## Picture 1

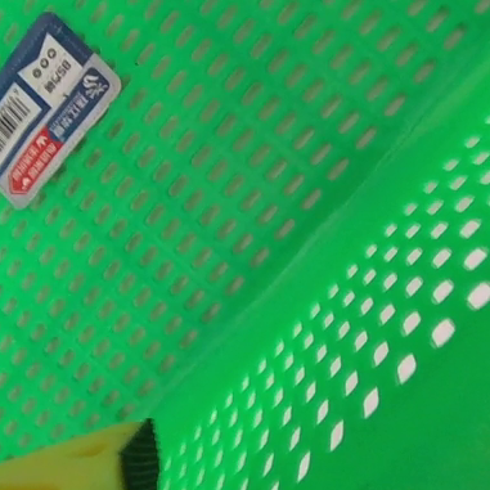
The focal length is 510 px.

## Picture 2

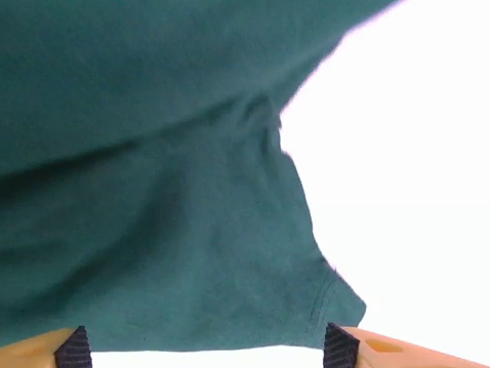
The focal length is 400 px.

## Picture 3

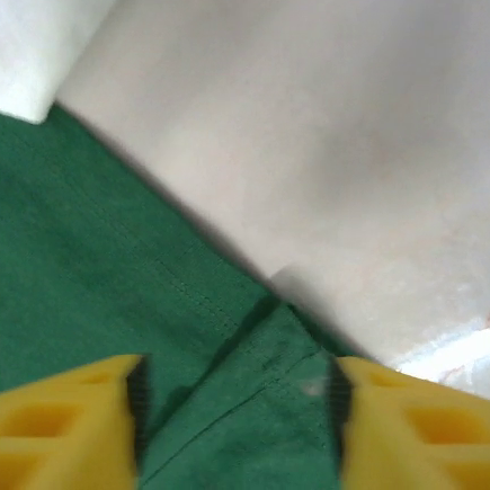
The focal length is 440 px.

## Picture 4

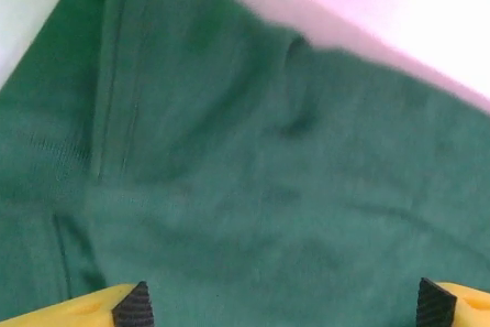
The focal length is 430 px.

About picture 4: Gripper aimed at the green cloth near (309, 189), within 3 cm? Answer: Yes
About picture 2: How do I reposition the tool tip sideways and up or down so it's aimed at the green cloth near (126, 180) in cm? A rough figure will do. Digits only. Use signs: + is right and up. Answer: (-3, 2)
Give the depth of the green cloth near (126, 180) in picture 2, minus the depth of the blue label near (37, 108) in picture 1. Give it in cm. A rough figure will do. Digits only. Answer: -3
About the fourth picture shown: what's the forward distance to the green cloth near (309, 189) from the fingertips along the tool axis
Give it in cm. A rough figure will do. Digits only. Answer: 6
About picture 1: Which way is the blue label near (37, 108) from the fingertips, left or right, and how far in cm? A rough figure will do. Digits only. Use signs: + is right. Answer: -8
